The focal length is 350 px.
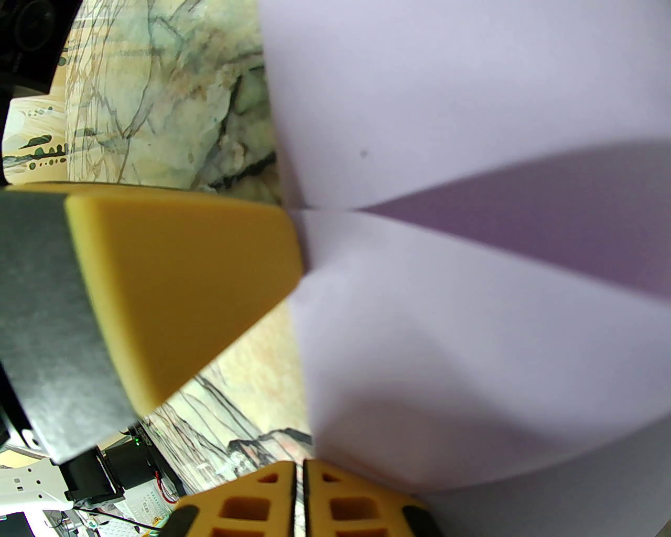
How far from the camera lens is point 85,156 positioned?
277 mm

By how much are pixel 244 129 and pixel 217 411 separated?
11.8 cm

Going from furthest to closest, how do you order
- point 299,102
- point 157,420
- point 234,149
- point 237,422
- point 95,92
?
point 157,420 > point 95,92 > point 237,422 > point 234,149 > point 299,102

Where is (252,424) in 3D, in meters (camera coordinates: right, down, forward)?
(-0.019, 0.055, 0.119)

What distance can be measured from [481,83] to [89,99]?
0.321 metres

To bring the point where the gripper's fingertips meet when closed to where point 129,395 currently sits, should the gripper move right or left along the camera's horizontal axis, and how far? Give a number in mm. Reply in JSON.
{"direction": "left", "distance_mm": 29}

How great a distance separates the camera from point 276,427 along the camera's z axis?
0.349ft

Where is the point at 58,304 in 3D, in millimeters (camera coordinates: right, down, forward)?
(-37, 5, 43)

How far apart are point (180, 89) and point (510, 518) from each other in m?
0.150

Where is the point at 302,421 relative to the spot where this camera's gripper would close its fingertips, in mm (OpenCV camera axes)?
(-3, -7, 4)

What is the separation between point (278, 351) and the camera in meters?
0.093

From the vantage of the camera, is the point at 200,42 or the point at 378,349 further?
the point at 200,42

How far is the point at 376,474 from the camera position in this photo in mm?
74

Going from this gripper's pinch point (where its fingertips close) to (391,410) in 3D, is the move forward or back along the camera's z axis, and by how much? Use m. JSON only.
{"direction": "back", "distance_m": 0.023}

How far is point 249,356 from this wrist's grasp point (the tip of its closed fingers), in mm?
34

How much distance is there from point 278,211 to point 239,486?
0.062m

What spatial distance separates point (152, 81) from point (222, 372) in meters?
0.121

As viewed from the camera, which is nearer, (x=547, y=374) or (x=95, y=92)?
(x=547, y=374)

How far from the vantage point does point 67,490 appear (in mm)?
264

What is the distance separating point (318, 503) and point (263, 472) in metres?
0.019

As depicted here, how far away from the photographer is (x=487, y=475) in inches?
2.00

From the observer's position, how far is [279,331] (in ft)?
0.296

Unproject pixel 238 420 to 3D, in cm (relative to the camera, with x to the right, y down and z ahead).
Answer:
(-2.6, 5.8, 12.9)

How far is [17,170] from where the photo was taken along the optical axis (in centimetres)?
44.6

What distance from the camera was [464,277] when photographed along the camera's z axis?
49mm

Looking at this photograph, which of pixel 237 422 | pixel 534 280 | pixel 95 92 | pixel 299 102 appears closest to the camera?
pixel 534 280
